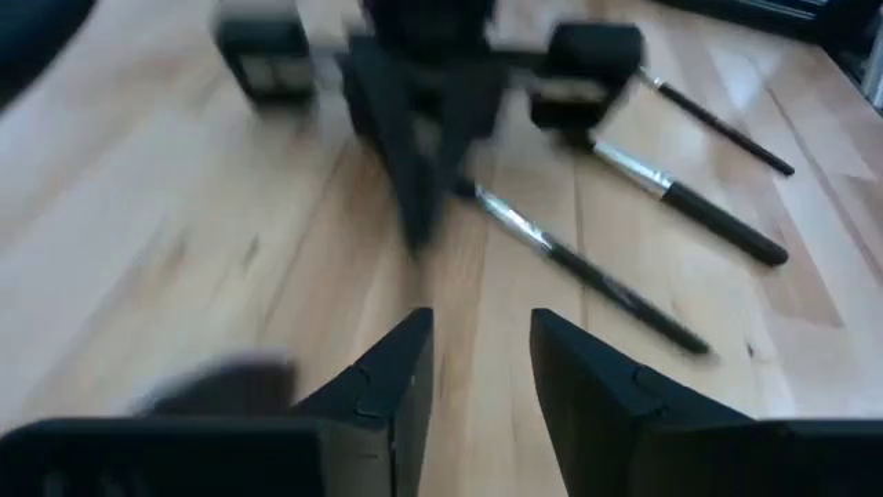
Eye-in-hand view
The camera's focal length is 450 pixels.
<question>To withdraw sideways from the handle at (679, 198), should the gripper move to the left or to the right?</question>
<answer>Left.</answer>
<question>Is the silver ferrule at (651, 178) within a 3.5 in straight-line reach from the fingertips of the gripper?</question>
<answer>No.</answer>
